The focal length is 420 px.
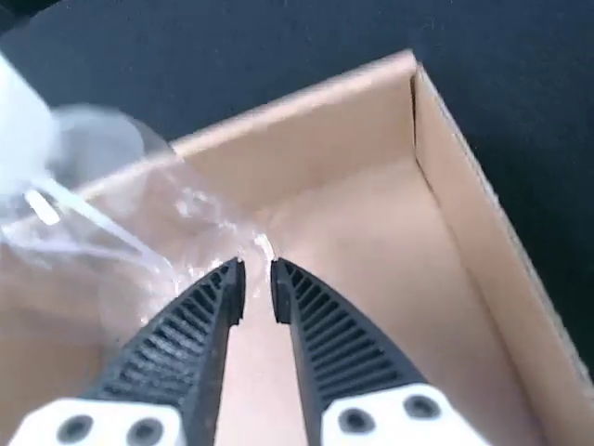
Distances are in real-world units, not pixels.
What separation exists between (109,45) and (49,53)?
0.05m

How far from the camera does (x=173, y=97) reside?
217 millimetres

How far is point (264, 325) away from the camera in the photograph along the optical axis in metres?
0.16

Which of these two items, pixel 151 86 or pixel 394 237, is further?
pixel 151 86

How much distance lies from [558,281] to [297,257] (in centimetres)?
9.1

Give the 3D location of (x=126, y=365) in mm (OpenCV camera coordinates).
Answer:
(-35, 31, 90)

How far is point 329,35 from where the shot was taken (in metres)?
0.20

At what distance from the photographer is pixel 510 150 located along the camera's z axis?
0.504 feet

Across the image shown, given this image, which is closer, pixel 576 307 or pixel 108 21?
pixel 576 307

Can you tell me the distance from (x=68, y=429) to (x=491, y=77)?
0.17m

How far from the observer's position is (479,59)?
0.555 feet

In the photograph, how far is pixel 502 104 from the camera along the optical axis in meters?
0.16

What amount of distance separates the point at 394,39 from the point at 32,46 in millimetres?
238

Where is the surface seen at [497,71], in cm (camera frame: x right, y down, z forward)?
(8.1, -5.7, 16.5)

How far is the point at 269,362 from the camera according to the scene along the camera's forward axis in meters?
0.16

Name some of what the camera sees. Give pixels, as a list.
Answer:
- clear bottle (121, 196)
- box (306, 131)

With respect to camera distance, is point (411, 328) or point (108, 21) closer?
point (411, 328)

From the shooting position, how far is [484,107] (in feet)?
0.53
